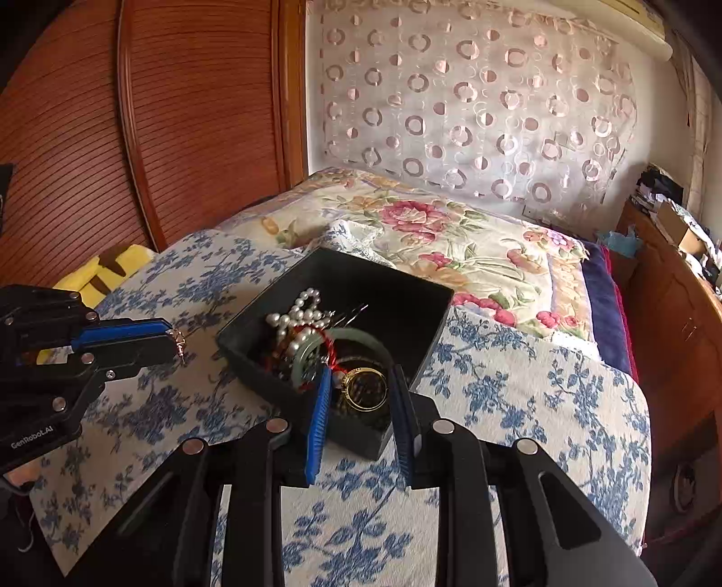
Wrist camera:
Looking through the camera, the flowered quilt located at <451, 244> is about 91.6 cm away.
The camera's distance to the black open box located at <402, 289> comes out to 22.3 cm.
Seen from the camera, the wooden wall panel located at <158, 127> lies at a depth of 57.3 cm.
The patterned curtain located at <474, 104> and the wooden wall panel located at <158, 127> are 175.2 cm apart.
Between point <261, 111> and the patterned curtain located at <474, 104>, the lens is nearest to point <261, 111>.
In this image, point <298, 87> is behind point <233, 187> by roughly 61.7 cm.
